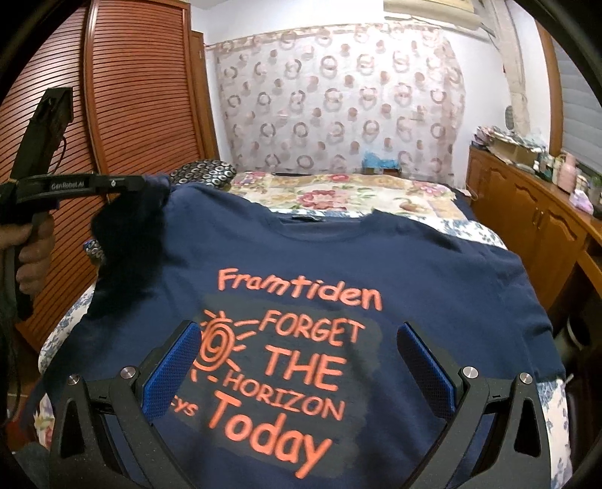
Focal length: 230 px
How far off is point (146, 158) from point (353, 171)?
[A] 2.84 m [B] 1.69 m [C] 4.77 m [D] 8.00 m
[B]
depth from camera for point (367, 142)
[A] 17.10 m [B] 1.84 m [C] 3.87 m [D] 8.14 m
[B]
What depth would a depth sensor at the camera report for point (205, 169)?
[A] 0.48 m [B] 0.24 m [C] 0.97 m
[A]
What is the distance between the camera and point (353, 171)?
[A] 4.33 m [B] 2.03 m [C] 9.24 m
[B]
